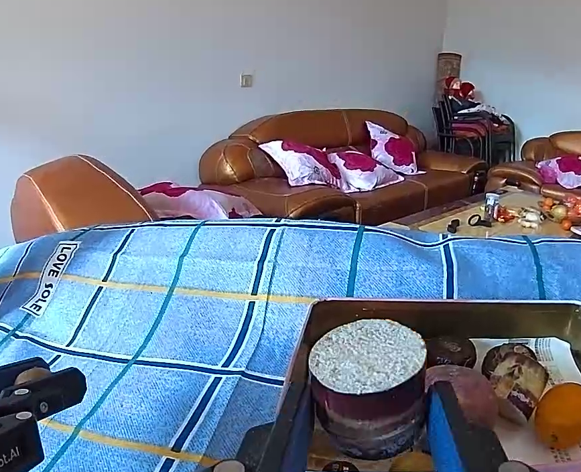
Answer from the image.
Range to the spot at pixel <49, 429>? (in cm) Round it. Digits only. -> 22
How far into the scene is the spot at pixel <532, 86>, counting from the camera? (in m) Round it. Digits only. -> 3.39
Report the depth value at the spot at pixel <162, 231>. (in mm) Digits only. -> 401
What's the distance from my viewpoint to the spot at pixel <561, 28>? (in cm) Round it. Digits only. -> 302
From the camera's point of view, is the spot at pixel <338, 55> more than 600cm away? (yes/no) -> no
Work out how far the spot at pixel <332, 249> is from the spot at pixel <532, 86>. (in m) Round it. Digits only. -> 4.11
